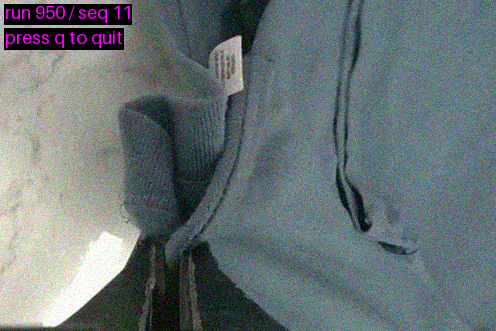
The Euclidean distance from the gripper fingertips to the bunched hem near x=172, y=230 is 1.2 cm.
